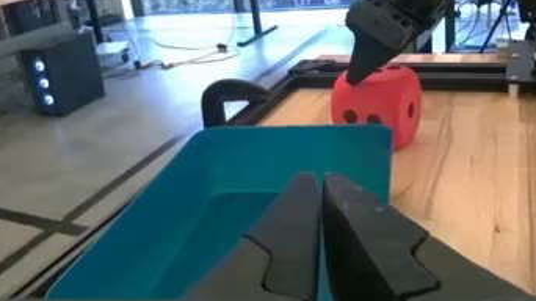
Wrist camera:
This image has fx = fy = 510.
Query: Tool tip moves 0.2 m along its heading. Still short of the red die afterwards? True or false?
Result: true
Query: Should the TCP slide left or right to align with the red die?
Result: right
